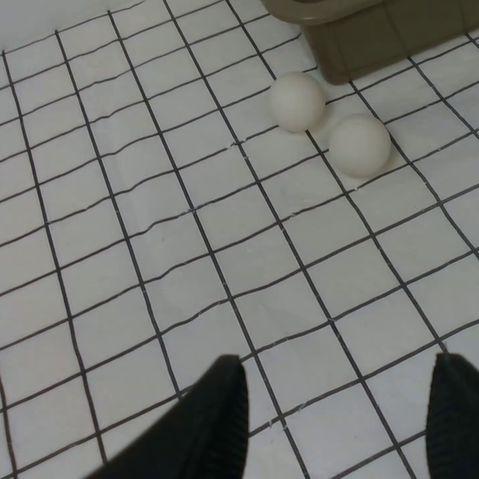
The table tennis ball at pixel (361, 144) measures 40mm across.
